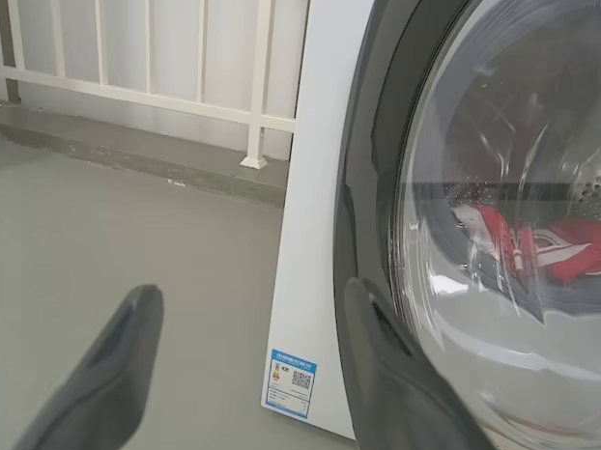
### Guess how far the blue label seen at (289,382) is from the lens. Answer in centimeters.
59.3 centimeters

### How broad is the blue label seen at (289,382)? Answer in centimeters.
5.9 centimeters

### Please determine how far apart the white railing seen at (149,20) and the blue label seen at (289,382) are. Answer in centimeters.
91.4 centimeters

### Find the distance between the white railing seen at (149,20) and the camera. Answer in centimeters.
113.2 centimeters

